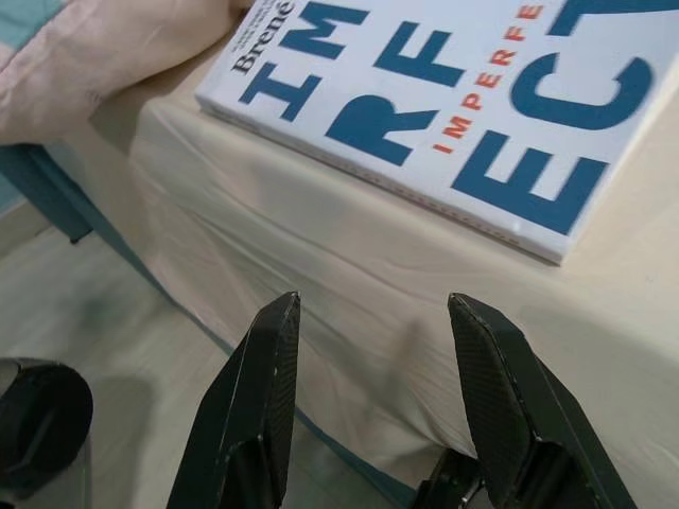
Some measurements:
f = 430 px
1. which one closer to camera, the point at (485, 122) or the point at (29, 17)?
point at (485, 122)
2. Identify whichever of the point at (555, 284) and the point at (324, 334) lies farther from the camera.
point at (324, 334)
3. Depth estimate for the point at (262, 132), please. Answer in centimetres. Round it.
20
4. Is the point at (179, 79) more remote from the camera than the point at (425, 65)?
yep
5. What's the 3D distance the point at (425, 65) to the point at (179, 79) in centimetres? Round it.
16
6. Let me check the distance from the point at (262, 132) to the point at (324, 334). Answer in centimetres. Round it.
10
